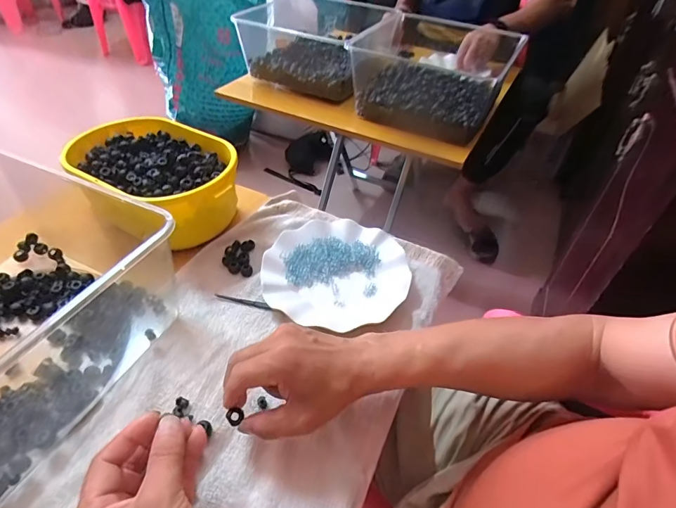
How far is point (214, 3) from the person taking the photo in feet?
4.130

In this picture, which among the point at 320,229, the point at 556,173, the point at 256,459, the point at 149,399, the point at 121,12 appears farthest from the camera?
the point at 121,12

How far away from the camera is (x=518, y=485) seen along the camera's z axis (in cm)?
28.9

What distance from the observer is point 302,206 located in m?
0.624

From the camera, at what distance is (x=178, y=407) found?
0.391 meters

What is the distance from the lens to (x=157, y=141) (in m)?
0.597

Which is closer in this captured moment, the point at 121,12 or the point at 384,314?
the point at 384,314

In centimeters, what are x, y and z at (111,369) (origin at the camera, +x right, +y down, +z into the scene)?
(-23.6, 12.0, 41.8)

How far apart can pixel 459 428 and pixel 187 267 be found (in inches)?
14.95

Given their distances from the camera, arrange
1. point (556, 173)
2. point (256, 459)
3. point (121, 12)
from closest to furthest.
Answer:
point (256, 459), point (556, 173), point (121, 12)

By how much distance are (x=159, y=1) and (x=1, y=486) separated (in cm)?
135.3

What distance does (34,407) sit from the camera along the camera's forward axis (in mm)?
383

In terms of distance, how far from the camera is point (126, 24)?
2.232 m

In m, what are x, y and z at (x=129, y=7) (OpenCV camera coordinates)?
(-1.118, -1.321, 2.148)

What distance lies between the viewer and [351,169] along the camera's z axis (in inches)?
62.13

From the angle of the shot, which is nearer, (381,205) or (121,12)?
(381,205)

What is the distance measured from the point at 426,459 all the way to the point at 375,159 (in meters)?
1.359

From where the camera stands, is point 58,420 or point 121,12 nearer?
point 58,420

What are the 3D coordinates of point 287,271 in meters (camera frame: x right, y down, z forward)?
(-0.065, 0.022, 0.513)

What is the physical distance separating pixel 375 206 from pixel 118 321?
4.449 ft

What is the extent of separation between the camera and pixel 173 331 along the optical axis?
1.491ft

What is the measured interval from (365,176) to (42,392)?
131.1 centimetres

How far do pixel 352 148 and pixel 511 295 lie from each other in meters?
0.849
